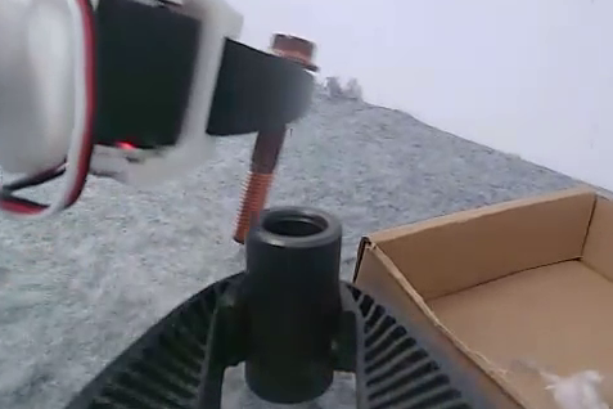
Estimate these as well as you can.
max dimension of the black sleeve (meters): 0.040
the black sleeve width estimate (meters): 0.020
